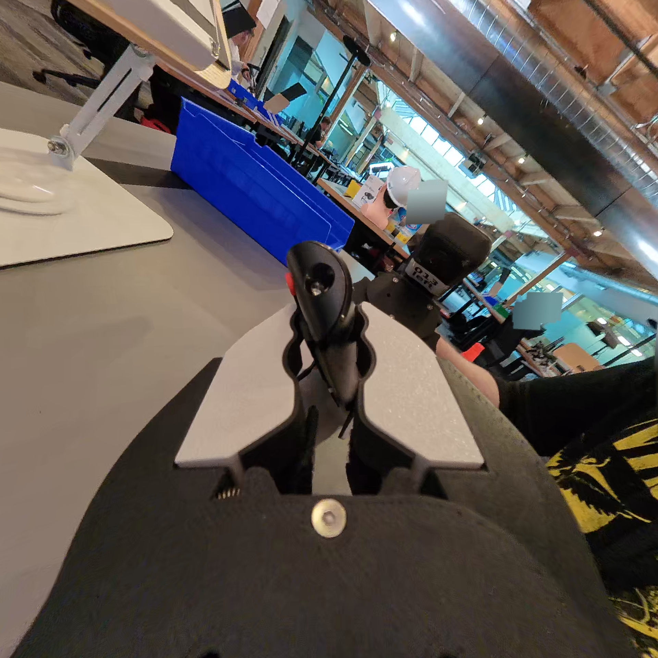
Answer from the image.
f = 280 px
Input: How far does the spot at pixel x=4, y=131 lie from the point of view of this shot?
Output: 27 cm.
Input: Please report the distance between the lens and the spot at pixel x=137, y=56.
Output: 22 cm.
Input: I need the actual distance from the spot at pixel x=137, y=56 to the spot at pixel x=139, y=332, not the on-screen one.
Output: 23 cm.
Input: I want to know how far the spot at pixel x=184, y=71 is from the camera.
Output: 24 cm.
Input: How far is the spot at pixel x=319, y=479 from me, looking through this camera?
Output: 21 cm.
